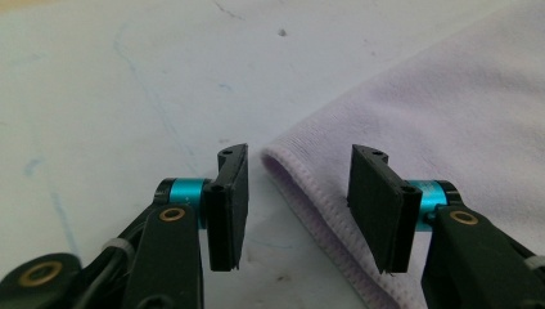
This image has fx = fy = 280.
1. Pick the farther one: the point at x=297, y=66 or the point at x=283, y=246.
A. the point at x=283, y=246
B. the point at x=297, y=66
B. the point at x=297, y=66
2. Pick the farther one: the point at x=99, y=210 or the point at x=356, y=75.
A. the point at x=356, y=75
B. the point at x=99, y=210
A. the point at x=356, y=75
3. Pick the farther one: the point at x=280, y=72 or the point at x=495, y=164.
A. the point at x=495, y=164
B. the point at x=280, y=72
B. the point at x=280, y=72
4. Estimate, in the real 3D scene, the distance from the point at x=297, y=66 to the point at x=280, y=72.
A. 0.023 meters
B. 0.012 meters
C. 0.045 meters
B. 0.012 meters
